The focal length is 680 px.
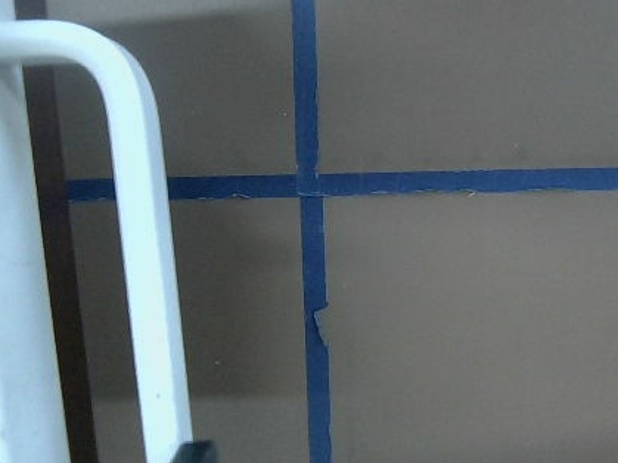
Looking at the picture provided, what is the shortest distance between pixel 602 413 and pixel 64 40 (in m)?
0.259

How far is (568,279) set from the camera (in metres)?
0.289

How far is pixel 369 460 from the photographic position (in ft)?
1.007

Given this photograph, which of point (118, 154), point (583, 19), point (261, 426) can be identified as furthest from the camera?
point (261, 426)

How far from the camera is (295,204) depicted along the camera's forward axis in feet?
0.975

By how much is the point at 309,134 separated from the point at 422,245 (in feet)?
0.225

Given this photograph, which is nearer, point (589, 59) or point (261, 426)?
point (589, 59)

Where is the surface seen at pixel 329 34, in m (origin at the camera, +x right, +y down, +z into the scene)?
(0.009, -0.084, 0.288)

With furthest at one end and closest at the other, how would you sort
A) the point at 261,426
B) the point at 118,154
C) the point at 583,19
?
the point at 261,426 > the point at 583,19 > the point at 118,154

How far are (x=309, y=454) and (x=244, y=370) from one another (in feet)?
0.155

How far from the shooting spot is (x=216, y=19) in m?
0.292

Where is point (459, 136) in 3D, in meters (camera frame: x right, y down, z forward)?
(0.064, -0.041, 0.287)

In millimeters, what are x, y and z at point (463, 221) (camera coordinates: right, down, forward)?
(67, -4, 291)

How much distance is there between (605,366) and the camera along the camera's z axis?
292mm

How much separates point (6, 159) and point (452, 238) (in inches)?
7.05

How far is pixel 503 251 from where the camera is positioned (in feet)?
0.953

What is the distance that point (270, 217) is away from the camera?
0.299 metres

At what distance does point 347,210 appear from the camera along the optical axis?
295 mm

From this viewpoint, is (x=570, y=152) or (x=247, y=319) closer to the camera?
(x=570, y=152)

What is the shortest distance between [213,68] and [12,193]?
132mm

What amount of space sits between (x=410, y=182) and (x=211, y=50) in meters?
0.102

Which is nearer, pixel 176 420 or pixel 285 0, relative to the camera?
pixel 176 420

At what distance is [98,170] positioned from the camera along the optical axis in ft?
0.998
